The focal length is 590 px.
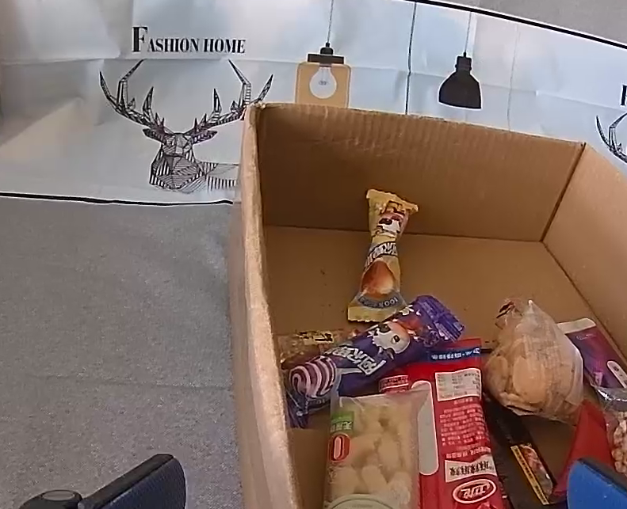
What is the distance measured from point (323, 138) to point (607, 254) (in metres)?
0.236

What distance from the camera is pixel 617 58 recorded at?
2.252 ft

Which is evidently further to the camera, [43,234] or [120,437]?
[43,234]

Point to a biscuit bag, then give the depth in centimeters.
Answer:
[533,363], 30.4 centimeters

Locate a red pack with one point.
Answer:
(462,438)

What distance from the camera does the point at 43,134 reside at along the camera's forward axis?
0.566 metres

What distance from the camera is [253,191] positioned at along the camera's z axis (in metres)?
0.298

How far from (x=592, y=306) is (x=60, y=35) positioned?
0.584 meters

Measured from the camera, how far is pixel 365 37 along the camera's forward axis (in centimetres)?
64.3

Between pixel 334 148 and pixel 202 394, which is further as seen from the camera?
pixel 334 148

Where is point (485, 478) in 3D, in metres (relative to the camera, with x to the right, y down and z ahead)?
(0.084, 0.110, 0.266)

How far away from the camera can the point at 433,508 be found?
0.255m

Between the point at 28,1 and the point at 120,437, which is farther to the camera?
the point at 28,1

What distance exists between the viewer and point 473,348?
0.338 m

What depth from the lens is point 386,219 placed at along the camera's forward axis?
419 millimetres

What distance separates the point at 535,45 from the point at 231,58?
0.371 metres

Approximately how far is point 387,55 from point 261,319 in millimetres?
509

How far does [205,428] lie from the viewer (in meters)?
0.331

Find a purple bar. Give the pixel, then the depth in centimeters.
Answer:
(365, 357), 32.3 centimeters

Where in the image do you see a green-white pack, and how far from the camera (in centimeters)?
(369, 494), 24.0 centimeters

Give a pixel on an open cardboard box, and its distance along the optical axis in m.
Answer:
(251, 297), 0.237 m

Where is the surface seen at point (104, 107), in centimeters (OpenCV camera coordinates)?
(-23.2, -16.5, 61.0)

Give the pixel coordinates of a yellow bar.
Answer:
[383, 258]
